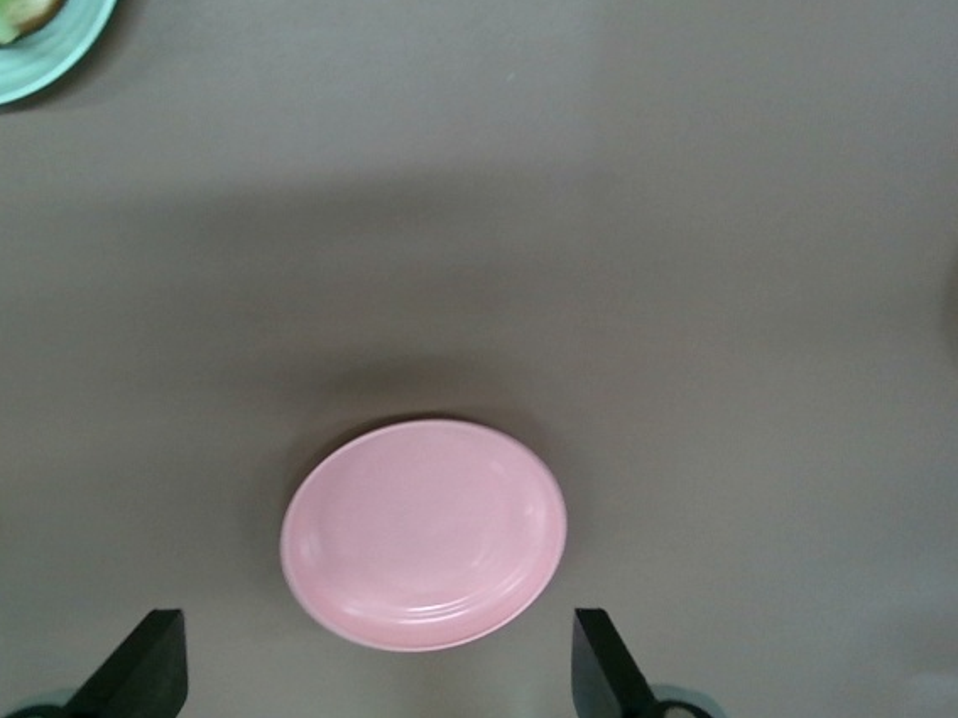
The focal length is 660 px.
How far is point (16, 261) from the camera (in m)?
0.371
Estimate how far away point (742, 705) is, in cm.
60.2
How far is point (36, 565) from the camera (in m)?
0.454
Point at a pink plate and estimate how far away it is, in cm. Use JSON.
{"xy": [426, 529], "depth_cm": 47.6}
